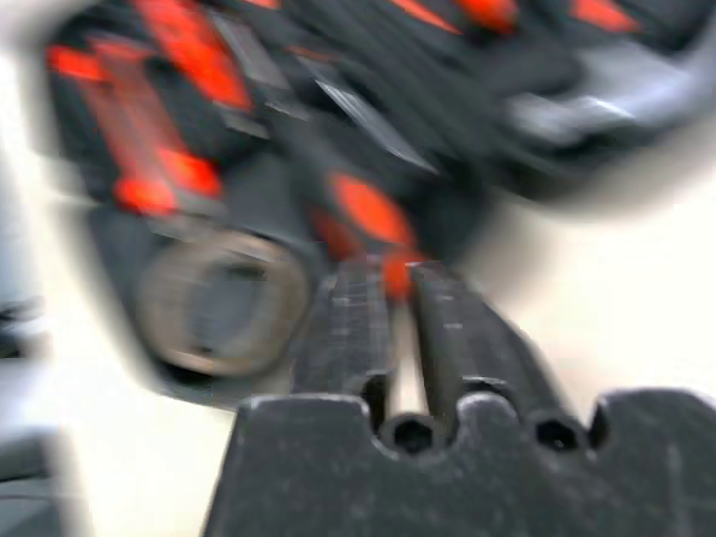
farther target (point (509, 338), point (264, 175))	point (264, 175)
nearer of point (398, 79) and point (638, 276)	point (638, 276)
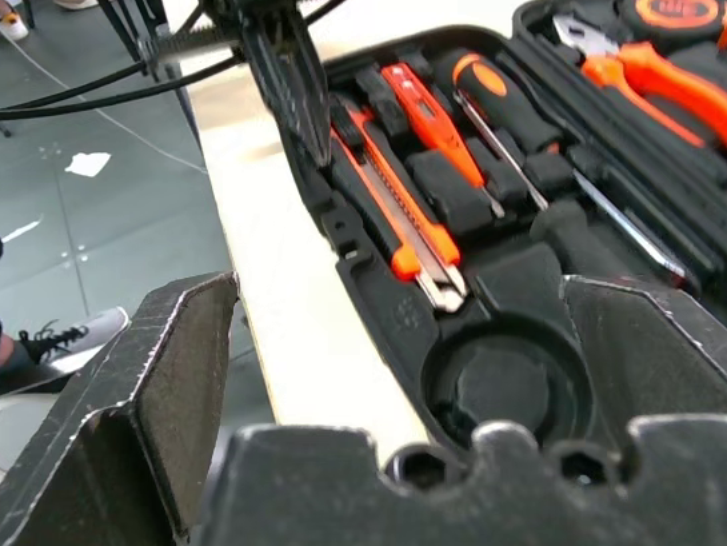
farther target (point (139, 358), point (288, 236))	point (288, 236)
nearer of point (690, 206) and point (554, 44)	point (690, 206)
